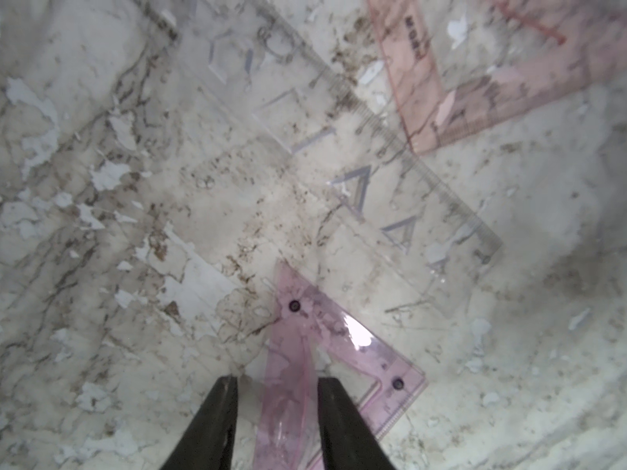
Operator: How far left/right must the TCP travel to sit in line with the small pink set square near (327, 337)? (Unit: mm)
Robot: 19mm to the right
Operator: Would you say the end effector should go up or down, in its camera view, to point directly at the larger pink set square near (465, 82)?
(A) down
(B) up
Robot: B
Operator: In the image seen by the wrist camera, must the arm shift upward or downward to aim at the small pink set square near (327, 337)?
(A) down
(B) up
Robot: B
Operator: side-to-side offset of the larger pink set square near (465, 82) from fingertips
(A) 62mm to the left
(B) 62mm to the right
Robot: B
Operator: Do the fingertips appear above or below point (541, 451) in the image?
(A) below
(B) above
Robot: B
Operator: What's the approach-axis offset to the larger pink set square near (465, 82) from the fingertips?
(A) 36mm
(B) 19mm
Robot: A
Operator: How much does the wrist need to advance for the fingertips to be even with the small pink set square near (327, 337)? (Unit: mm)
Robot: 9mm
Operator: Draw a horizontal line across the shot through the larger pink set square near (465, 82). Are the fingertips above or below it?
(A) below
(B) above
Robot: A
